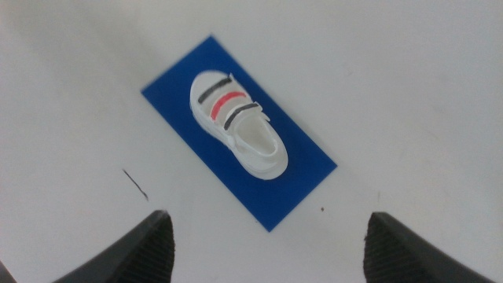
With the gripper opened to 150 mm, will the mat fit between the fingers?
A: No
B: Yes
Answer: B
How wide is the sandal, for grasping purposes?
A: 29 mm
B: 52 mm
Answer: B
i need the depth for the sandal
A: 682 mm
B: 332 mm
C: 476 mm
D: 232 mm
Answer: B
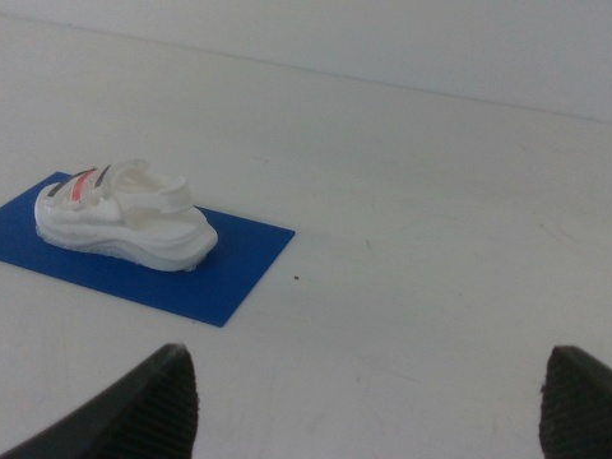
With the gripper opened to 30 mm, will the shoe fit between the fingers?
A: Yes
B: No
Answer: B
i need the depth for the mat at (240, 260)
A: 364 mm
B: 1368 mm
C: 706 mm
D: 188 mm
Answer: A
